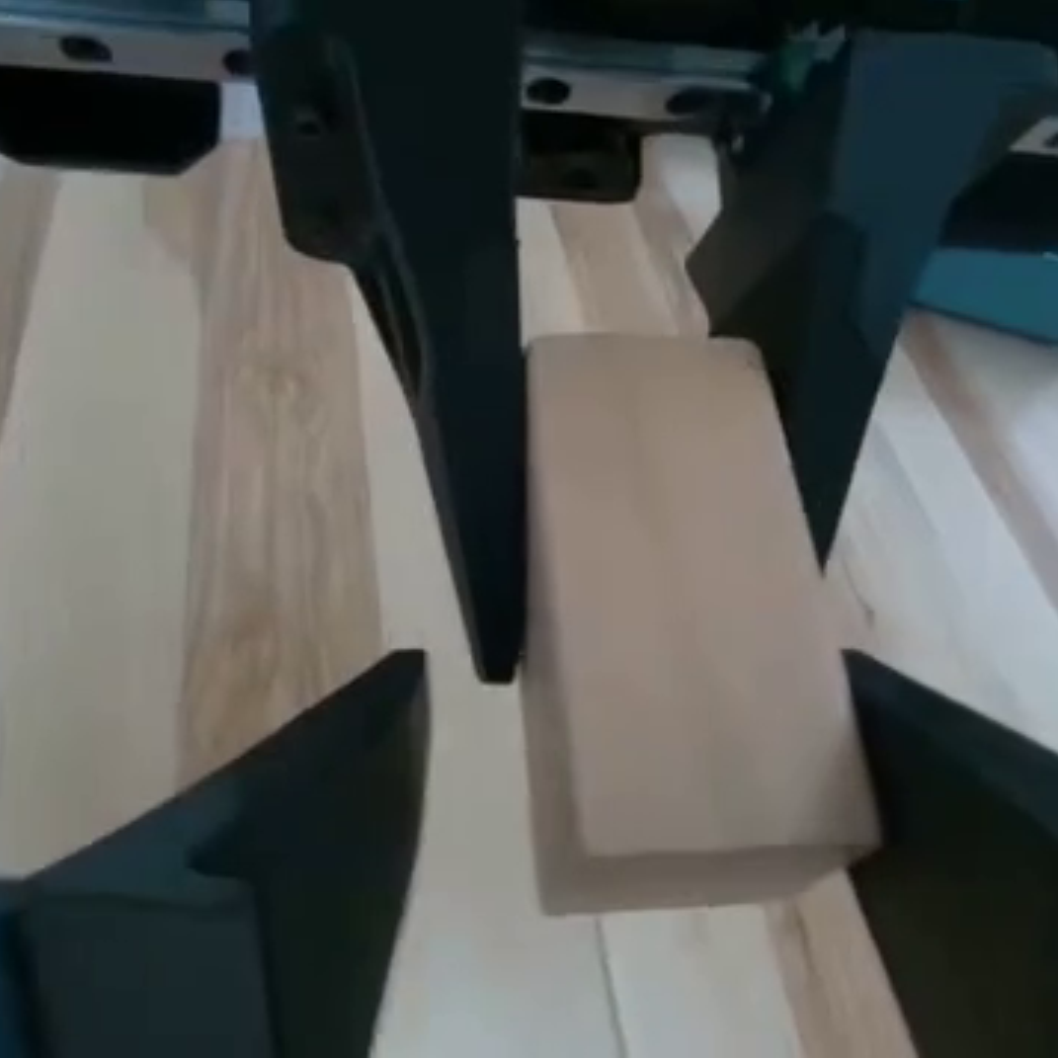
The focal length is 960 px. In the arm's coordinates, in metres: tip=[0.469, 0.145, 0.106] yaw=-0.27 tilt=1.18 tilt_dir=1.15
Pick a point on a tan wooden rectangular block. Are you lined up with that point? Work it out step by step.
Tan wooden rectangular block: at (691, 736)
Spot straight below the gripper: (624, 688)
Offset right in the image ≈ -0.002 m
Offset up in the image ≈ -0.017 m
Image right, in the arm's axes = (cos(yaw), sin(yaw)) = (cos(-0.27), sin(-0.27)) = (0.964, -0.267)
Image up, in the arm's axes = (-sin(yaw), cos(yaw)) = (0.267, 0.964)
Move = offset right × image right + offset up × image up = -0.002 × (0.964, -0.267) + (-0.017) × (0.267, 0.964) = (-0.006, -0.016) m
Goal = tip + move = (0.469, 0.145) + (-0.006, -0.016) = (0.463, 0.129) m
Length of the move = √((-0.006)² + (-0.016)²) = 0.017 m
Lined up (within 0.02 m)? 0.017 < 0.02, so yes
